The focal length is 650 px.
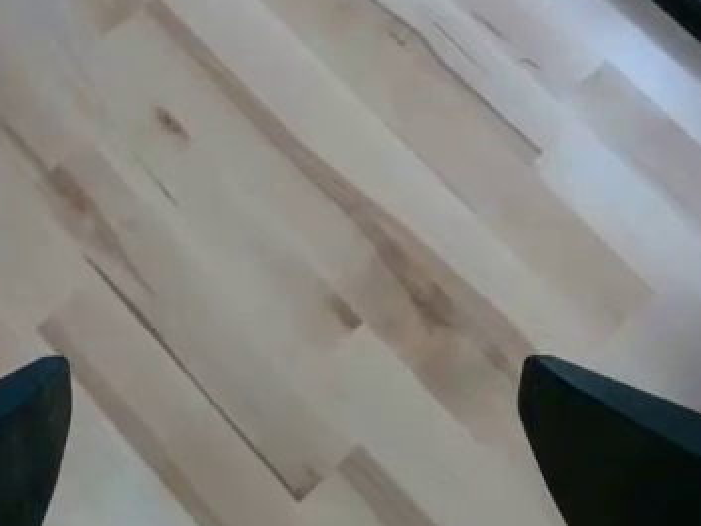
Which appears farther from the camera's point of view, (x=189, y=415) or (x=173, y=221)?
(x=173, y=221)

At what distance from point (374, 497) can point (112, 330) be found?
15.8 centimetres

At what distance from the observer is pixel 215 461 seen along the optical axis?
1.031ft

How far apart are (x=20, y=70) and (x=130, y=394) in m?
0.197

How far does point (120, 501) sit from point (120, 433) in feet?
0.107

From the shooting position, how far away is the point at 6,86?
0.347 m

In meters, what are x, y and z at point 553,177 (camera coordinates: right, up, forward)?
(0.112, 0.048, 0.389)

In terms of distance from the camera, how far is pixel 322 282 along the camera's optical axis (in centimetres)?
34.9

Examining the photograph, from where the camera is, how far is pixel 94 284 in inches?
12.85

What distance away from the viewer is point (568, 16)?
42.0 cm

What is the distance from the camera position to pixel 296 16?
389 millimetres

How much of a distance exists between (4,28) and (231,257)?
192 mm

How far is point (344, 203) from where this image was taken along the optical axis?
363mm

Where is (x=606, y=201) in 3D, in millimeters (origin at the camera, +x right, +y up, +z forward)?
(142, 34, 391)

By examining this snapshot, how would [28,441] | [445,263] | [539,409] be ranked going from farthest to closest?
[445,263] → [539,409] → [28,441]

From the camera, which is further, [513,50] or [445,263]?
[513,50]

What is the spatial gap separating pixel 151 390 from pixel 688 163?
1.078 feet

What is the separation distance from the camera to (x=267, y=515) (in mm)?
312

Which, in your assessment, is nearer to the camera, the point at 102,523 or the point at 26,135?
the point at 102,523

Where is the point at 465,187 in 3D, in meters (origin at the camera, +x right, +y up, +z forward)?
(0.063, 0.042, 0.378)

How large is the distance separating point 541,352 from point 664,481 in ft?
0.941

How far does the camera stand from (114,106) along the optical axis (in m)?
0.355

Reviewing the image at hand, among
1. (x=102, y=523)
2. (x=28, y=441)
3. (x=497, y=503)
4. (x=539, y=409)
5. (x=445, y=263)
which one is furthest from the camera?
(x=445, y=263)
